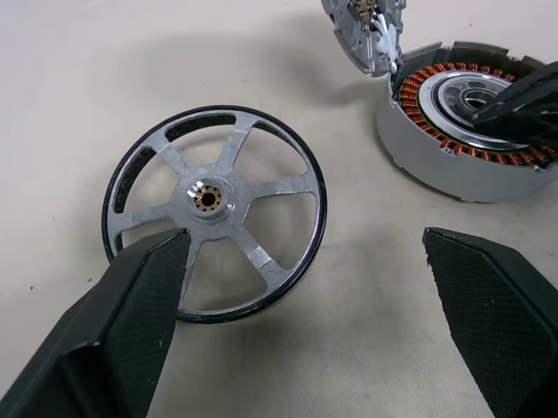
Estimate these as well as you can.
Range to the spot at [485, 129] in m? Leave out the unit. 0.142
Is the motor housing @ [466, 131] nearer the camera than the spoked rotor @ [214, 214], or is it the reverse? spoked rotor
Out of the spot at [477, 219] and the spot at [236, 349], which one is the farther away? spot at [477, 219]
